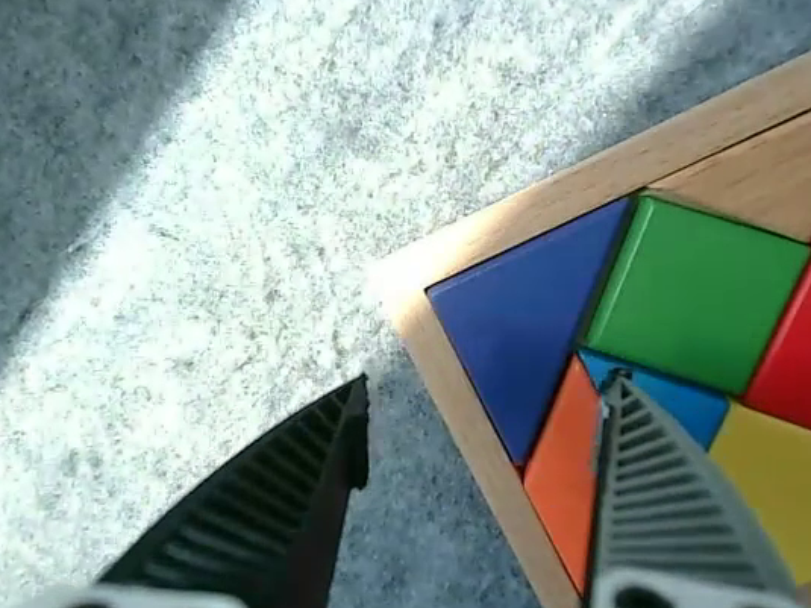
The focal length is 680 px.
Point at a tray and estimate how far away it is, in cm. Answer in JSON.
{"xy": [560, 205], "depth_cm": 14.8}
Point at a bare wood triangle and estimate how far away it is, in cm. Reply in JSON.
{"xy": [787, 170], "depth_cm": 13.8}
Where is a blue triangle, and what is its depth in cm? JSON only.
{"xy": [529, 313], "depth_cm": 15.3}
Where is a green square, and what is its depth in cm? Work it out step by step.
Pixel: (696, 291)
Opposite edges: (613, 268), (777, 322)
Apparent span = sqrt((777 - 613)^2 + (322 - 268)^2) = 173 px
True span ≈ 3.5 cm
Distance from the camera = focal length * true span / apparent span = 680 * 3.5 / 173 = 13.8 cm
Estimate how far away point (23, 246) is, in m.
0.178
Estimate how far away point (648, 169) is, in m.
0.143
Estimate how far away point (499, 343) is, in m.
0.156
